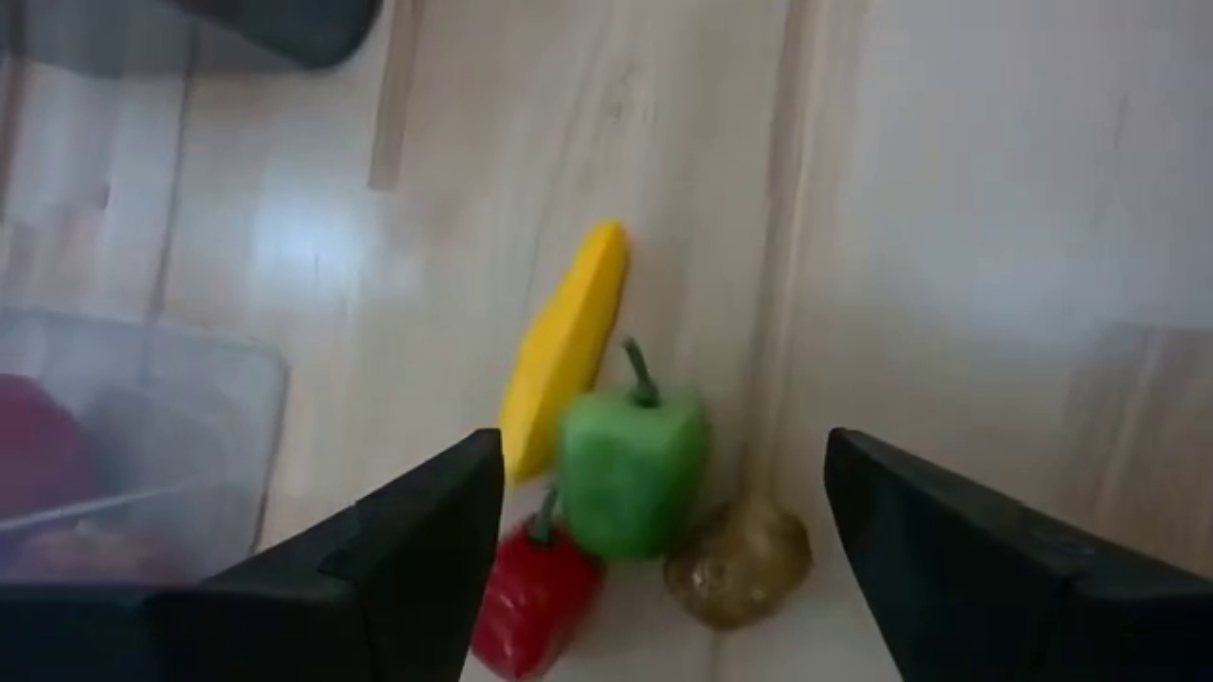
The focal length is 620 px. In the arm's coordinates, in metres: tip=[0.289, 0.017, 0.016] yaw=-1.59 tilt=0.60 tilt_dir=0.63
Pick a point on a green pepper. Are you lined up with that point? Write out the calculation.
Green pepper: at (635, 465)
Spot straight below the gripper: (678, 451)
Gap right in the image ≈ -0.008 m
Gap up in the image ≈ -0.002 m
Image right, in the arm's axes = (cos(yaw), sin(yaw)) = (cos(-1.59), sin(-1.59)) = (-0.019, -1.000)
Image up, in the arm's axes = (-sin(yaw), cos(yaw)) = (1.000, -0.019)
Move = gap right × image right + gap up × image up = -0.008 × (-0.019, -1.000) + (-0.002) × (1.000, -0.019) = (-0.002, 0.008) m
Target = tip + move = (0.289, 0.017) + (-0.002, 0.008) = (0.287, 0.025) m
Length of the move = √((-0.002)² + 0.008²) = 0.008 m
Lined up (within 0.02 m)? 0.008 < 0.02, so yes
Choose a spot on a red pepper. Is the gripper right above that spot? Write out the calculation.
Red pepper: at (531, 592)
Spot straight below the gripper: (678, 451)
Gap right in the image ≈ -0.033 m
Gap up in the image ≈ -0.029 m
Image right, in the arm's axes = (cos(yaw), sin(yaw)) = (cos(-1.59), sin(-1.59)) = (-0.019, -1.000)
Image up, in the arm's axes = (-sin(yaw), cos(yaw)) = (1.000, -0.019)
Move = gap right × image right + gap up × image up = -0.033 × (-0.019, -1.000) + (-0.029) × (1.000, -0.019) = (-0.028, 0.034) m
Target = tip + move = (0.289, 0.017) + (-0.028, 0.034) = (0.261, 0.051) m
Length of the move = √((-0.028)² + 0.034²) = 0.044 m
Lined up (within 0.02 m)? 0.044 ≥ 0.02, so no
